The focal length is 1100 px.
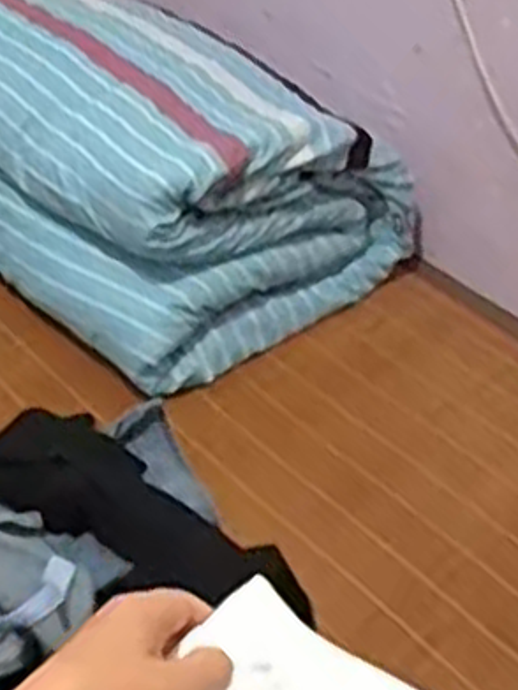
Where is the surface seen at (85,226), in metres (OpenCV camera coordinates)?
(-0.224, -0.154, 1.404)

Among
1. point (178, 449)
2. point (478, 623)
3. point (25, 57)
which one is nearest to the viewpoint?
point (478, 623)

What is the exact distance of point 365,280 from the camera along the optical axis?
165.1cm

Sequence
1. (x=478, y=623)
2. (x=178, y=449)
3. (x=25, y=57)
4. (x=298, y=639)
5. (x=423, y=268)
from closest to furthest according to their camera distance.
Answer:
(x=298, y=639) < (x=478, y=623) < (x=178, y=449) < (x=25, y=57) < (x=423, y=268)

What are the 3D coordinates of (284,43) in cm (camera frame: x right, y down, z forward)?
(4.6, -53.5, 190.5)

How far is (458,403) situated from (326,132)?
410 mm

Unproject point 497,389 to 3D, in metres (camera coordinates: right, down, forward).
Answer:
(0.332, 0.061, 1.537)

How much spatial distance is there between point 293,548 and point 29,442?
333mm

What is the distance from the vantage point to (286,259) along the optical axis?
60.13 inches

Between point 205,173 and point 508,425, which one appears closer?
point 205,173

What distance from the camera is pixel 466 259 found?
5.561 ft

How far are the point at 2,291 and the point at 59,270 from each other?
0.125 meters

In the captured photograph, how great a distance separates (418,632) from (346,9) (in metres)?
1.014

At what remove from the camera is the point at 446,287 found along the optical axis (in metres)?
1.716

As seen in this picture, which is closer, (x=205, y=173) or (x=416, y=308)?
(x=205, y=173)

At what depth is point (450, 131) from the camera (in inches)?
64.15

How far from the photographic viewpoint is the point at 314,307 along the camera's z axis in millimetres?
1587

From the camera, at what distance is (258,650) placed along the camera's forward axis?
1.656ft

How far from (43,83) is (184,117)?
0.707ft

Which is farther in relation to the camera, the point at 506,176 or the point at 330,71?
the point at 330,71

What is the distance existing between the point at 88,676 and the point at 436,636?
85.4 cm

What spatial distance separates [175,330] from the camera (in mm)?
1418

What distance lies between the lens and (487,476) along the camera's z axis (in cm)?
141.0
